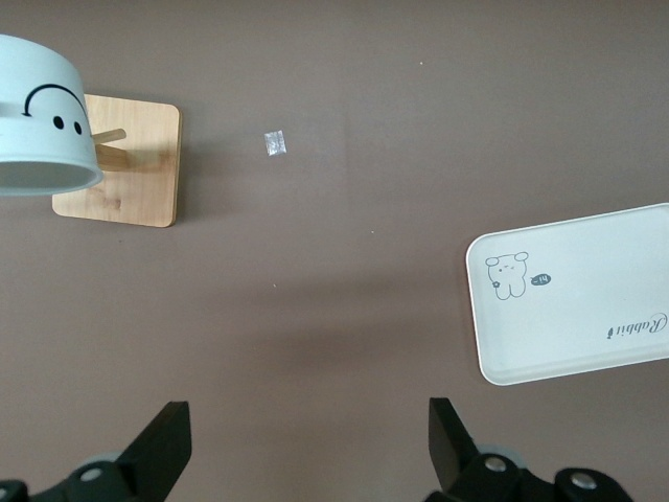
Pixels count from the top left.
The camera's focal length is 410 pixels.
> Where along the depth axis is the surface at (140, 317), counting from the camera, in cm?
It's roughly 56.7 centimeters from the lens.
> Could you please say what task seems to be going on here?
It looks like the robot may be about to move the cup between the wooden rack and the white tray, though this isn't certain.
> Determine whether the surface at (625, 446) is positioned at a distance of less than 40 centimeters from the camera.
No.
> camera to the cup at (37, 116) distance pls
I need it in cm.
I'd estimate 26.5 centimeters.
> What distance separates the surface at (155, 315) from the camera, in cm?
It's 56.7 centimeters away.
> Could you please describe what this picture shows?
A light blue cup with a smiley face hangs on a wooden rack at the left, a white tray with a cartoon animal drawing lies at the right, and two black gripper fingers show at the bottom of a brownish surface.
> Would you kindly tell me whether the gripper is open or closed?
Open
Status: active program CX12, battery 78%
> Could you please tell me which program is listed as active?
The active program is CX12.
